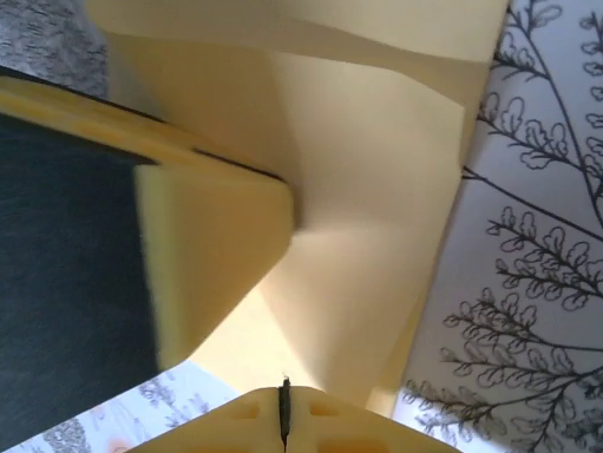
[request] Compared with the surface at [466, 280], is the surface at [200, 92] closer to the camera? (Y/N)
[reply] N
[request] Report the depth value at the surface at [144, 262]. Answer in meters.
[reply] 0.069 m
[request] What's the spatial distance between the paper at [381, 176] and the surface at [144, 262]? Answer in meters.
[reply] 0.046 m
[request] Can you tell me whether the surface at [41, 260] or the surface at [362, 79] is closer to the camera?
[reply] the surface at [41, 260]
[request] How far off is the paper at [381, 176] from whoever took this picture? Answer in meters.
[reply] 0.089 m
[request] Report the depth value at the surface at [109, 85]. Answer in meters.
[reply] 0.127 m
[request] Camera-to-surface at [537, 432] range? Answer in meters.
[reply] 0.085 m
